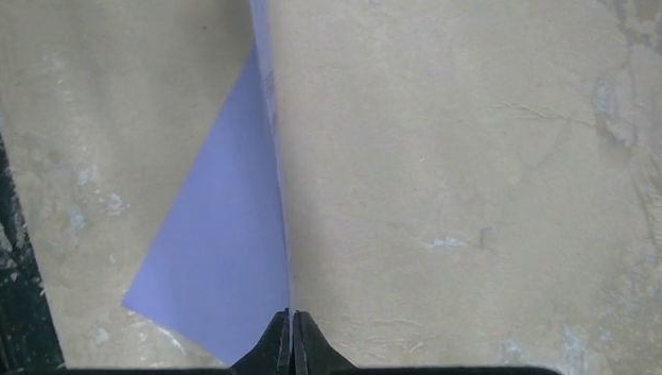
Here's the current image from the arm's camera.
Q1. the depth at the surface at (490, 331)? Answer in cm. Leave out the unit.
A1. 27.5

Q2. Tell me the distance from the viewpoint to the surface at (29, 283). Answer in cm. Leave out the unit.
A2. 26.1

Q3. Measure the straight-line distance from the surface at (628, 122) to the surface at (152, 198). Answer in cm. Leave out the unit.
A3. 29.5

